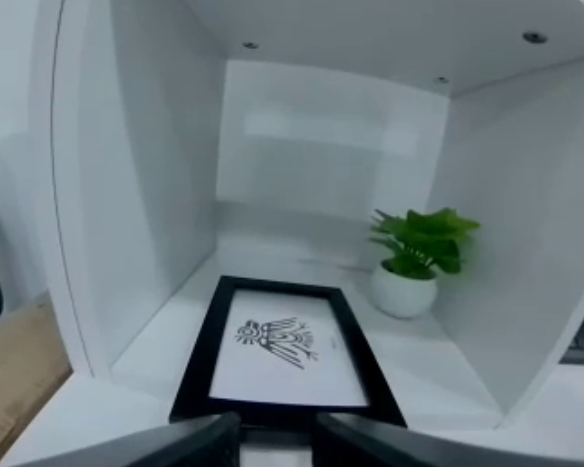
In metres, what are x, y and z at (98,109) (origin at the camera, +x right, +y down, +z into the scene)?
(-0.088, -0.062, 0.108)

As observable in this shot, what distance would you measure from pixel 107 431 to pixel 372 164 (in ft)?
1.11

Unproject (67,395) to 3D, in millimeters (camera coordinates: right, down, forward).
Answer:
(-132, 90, 111)

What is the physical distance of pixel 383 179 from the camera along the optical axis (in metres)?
0.32

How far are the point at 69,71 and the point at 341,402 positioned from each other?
21.1 centimetres

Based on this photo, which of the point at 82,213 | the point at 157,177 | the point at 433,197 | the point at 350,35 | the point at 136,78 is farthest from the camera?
the point at 433,197

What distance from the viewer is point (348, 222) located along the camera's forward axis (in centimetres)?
33.2

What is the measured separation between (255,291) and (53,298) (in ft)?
0.51

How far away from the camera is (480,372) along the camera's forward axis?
167mm

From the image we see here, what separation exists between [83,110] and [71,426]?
157 millimetres

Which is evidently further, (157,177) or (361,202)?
(361,202)

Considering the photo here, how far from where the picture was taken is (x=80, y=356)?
0.12 meters

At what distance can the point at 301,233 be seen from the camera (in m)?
0.34

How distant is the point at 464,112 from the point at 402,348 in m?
0.25

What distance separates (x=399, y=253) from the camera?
224mm

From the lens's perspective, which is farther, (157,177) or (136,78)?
(157,177)

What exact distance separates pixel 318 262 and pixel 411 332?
0.509ft

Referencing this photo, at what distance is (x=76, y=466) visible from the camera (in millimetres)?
44

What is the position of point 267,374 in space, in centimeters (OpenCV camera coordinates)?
(-1.4, 8.2, 14.4)

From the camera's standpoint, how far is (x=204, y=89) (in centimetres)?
23.6

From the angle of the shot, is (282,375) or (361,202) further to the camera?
(361,202)

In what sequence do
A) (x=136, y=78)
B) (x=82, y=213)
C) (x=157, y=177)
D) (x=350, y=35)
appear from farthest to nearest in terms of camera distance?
(x=350, y=35)
(x=157, y=177)
(x=136, y=78)
(x=82, y=213)

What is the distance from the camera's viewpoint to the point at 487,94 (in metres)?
0.22
